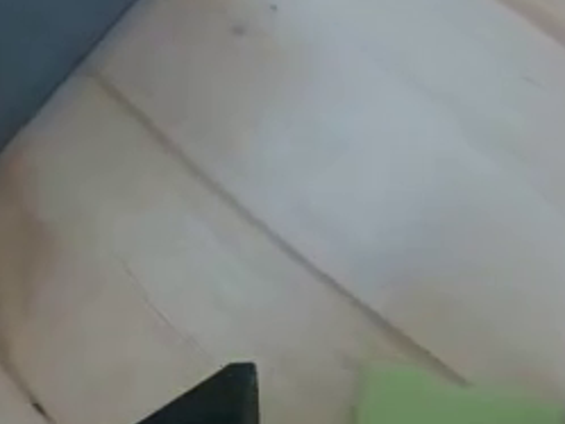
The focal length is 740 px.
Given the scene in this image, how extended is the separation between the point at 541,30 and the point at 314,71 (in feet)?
0.138

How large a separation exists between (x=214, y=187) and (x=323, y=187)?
0.019 m

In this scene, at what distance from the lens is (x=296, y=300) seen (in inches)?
5.00

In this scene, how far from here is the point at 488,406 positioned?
119 mm

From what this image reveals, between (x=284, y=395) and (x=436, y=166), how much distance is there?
4.8cm

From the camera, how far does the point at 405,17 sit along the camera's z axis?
135mm

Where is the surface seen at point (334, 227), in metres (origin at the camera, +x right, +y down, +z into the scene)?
(0.009, 0.003, 0.129)

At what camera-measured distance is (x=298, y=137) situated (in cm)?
13.3

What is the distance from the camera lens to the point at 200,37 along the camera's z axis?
0.452 feet

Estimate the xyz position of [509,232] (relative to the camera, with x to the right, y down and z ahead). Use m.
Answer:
(0.040, 0.004, 0.126)

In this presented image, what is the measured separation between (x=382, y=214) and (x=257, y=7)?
1.74 inches

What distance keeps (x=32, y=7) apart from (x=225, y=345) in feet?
0.197

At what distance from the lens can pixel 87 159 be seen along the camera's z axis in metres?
0.135

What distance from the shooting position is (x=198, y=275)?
0.424ft

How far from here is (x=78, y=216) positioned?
133mm

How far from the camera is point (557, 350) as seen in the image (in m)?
0.121

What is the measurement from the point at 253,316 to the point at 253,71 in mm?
44

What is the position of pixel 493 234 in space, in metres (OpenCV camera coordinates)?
(0.037, 0.004, 0.126)
